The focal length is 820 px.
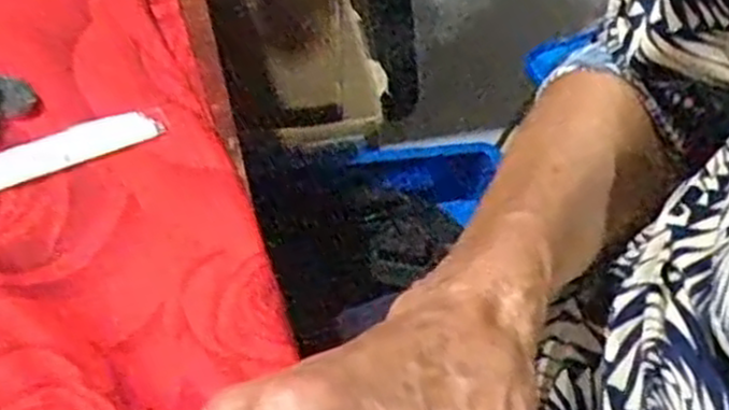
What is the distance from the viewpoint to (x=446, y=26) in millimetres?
1937

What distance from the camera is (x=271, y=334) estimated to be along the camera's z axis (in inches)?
12.30

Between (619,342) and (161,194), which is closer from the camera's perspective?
(619,342)

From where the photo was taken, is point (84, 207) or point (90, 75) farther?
point (90, 75)

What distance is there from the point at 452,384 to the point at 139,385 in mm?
137

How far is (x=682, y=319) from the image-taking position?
0.922 feet

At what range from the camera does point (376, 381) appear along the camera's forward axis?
19.3 centimetres

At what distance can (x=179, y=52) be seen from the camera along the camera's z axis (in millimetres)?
417

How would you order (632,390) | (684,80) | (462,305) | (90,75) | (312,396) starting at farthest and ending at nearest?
(90,75)
(684,80)
(632,390)
(462,305)
(312,396)

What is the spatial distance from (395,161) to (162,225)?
0.402 metres

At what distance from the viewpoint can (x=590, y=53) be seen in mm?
378

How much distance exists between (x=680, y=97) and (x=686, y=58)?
2.6cm

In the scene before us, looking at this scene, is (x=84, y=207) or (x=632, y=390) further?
(x=84, y=207)

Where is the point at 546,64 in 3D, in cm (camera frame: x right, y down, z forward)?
(18.8, -14.6, 86.3)

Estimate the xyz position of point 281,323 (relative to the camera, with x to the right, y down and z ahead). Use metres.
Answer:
(-0.032, 0.046, 0.316)

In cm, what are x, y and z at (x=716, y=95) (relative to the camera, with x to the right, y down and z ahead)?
(14.2, -4.4, 33.8)

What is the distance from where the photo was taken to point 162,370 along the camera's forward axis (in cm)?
29.9

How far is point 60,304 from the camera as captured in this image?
31.2 cm

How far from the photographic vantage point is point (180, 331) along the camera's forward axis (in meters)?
0.314

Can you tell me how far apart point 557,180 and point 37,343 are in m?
0.200

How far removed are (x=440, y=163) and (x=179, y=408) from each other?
1.586 feet

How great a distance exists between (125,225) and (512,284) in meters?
0.180

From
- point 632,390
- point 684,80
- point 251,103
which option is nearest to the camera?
point 632,390
